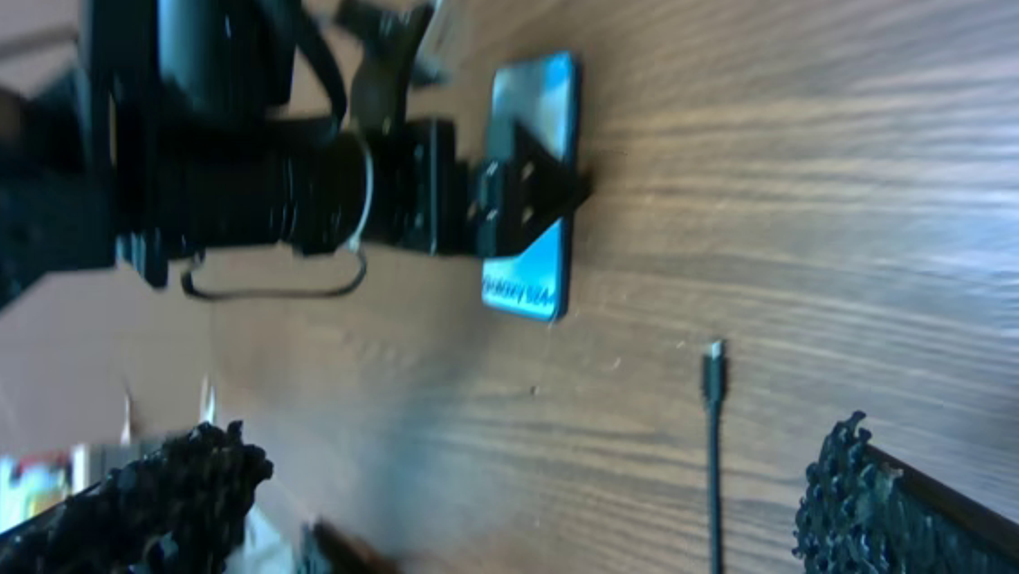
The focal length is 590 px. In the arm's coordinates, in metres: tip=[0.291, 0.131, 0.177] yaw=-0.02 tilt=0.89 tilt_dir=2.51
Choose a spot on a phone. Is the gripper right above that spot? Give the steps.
Phone: at (536, 83)
Going straight down, the gripper lands at: (882, 348)
Gap right in the picture ≈ -0.189 m
Gap up in the picture ≈ 0.145 m
Picture right, in the arm's axes = (cos(yaw), sin(yaw)) = (cos(-0.02), sin(-0.02)) = (1.000, -0.020)
Picture up, in the arm's axes = (-sin(yaw), cos(yaw)) = (0.020, 1.000)
Move = gap right × picture right + gap up × picture up = -0.189 × (1.000, -0.020) + 0.145 × (0.020, 1.000) = (-0.186, 0.149) m
New position = tip + move = (0.291, 0.131) + (-0.186, 0.149) = (0.105, 0.280) m
Length of the move = √((-0.186)² + 0.149²) = 0.238 m
Lined up (within 0.02 m)? 0.238 ≥ 0.02, so no
